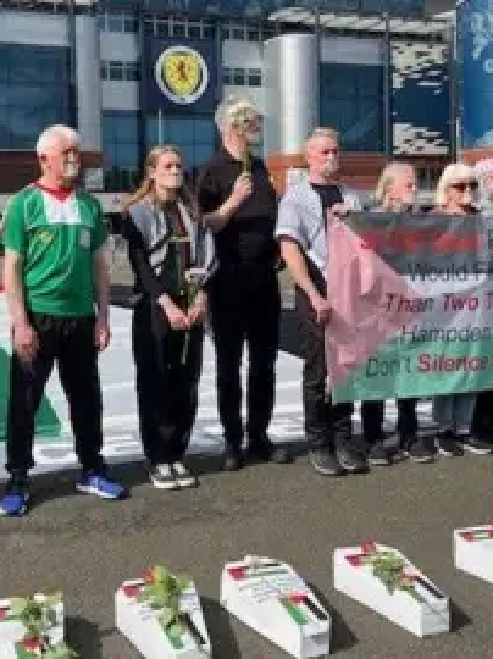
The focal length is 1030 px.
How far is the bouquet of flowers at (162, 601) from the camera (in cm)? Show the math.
Opposite edges: (167, 568), (168, 637)
True size: about 25.9 cm
Size in pixels = sqrt((168 - 167)^2 + (637 - 568)^2) = 69 px
Depth = focal length * true size / size in pixels = 1030 * 25.9 / 69 = 386.6 cm
